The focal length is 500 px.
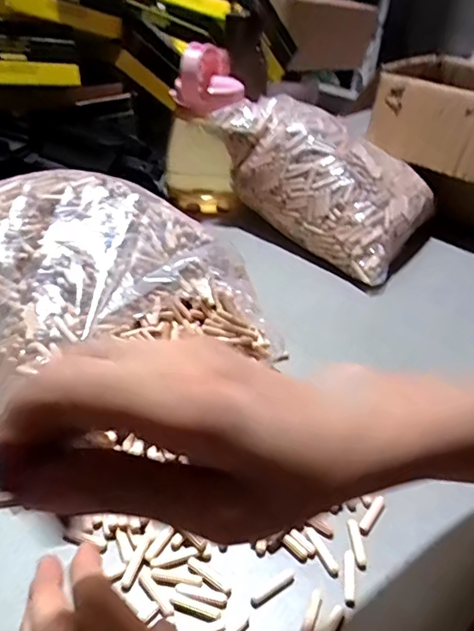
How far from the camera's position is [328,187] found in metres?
0.60

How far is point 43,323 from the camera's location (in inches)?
15.40

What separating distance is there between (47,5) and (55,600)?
0.74m

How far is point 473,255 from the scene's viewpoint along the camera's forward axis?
65.2 centimetres

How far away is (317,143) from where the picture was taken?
62.1cm

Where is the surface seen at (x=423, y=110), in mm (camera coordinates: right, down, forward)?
(284, -312, 765)

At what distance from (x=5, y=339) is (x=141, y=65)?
57.0cm

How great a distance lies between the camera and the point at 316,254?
0.62 metres

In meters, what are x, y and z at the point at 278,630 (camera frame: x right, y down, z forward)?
(0.023, 0.172, 0.275)

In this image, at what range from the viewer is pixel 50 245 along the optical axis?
424mm

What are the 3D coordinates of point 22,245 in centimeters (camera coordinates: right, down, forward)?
(-17.5, -5.7, 40.9)

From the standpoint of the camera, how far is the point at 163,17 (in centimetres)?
95.0

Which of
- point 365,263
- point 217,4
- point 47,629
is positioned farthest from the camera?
point 217,4

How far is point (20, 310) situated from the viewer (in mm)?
390

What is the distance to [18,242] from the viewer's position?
40.9 cm

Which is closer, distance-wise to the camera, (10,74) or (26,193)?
(26,193)

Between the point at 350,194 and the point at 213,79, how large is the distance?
230 millimetres

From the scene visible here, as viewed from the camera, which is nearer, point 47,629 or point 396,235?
point 47,629

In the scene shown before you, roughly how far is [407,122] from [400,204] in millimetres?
285

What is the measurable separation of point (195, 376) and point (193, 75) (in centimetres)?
57.0

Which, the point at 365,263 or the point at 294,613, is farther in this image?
the point at 365,263

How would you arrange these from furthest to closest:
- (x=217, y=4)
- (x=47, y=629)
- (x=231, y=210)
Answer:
(x=217, y=4), (x=231, y=210), (x=47, y=629)

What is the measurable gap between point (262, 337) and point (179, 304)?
0.261ft
